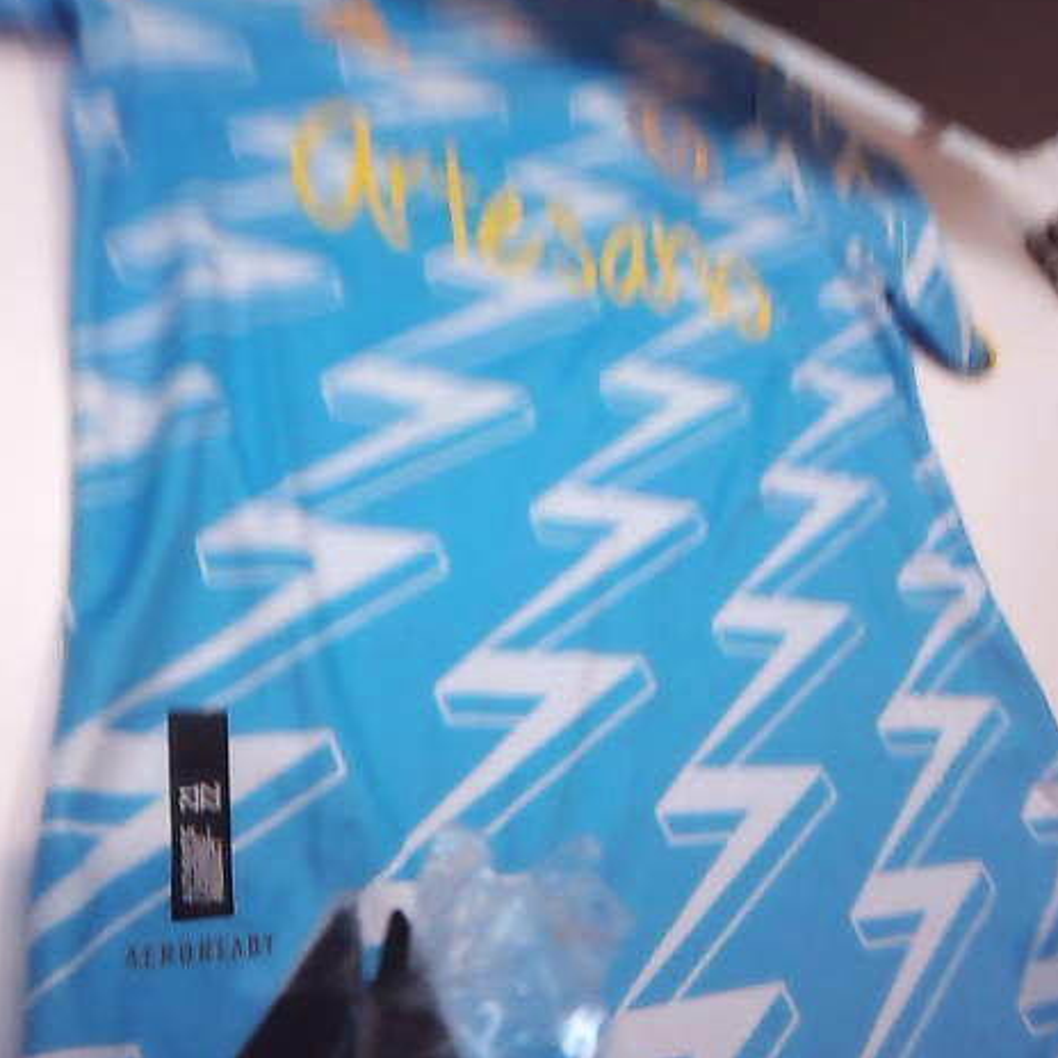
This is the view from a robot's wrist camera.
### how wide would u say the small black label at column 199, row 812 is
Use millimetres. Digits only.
16

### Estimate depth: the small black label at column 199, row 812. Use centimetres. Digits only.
27.5

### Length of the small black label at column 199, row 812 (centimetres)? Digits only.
5.3

